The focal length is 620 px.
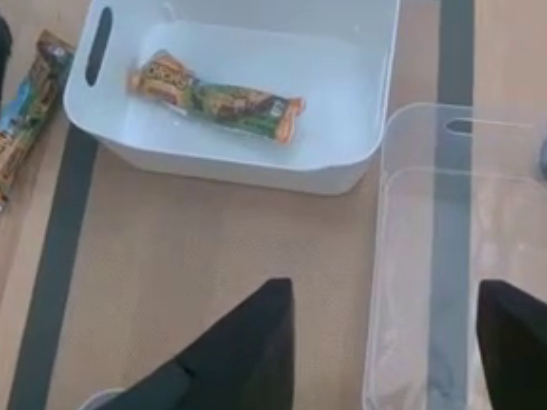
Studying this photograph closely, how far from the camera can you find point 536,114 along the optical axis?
0.446 m

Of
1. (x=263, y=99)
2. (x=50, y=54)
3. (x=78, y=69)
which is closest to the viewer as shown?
(x=78, y=69)

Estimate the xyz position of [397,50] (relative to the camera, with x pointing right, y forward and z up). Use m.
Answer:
(0.096, 0.471, 0.119)

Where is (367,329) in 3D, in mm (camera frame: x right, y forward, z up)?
(64, 410, -83)

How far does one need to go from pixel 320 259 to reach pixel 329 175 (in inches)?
2.65

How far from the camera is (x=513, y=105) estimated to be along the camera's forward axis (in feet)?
1.476

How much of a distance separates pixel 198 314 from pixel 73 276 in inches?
3.62

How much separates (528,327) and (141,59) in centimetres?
42.8

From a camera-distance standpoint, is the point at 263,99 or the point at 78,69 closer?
the point at 78,69

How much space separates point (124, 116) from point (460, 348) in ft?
0.936

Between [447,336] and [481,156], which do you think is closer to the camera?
[447,336]

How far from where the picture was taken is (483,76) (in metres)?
0.459

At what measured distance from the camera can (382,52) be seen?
44.2 centimetres

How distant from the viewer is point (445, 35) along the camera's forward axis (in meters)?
0.472

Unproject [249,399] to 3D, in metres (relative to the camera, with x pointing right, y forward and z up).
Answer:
(-0.003, 0.075, -0.023)

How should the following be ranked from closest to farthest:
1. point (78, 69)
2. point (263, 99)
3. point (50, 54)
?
point (78, 69) < point (263, 99) < point (50, 54)

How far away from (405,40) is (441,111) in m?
0.065

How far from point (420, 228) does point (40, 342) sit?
26.9 centimetres

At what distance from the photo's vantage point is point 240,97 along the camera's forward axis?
433 millimetres

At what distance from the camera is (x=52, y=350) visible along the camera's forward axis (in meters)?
0.424

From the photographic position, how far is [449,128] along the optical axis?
447 mm

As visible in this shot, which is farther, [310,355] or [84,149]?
[84,149]

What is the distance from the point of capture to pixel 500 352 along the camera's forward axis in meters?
0.091
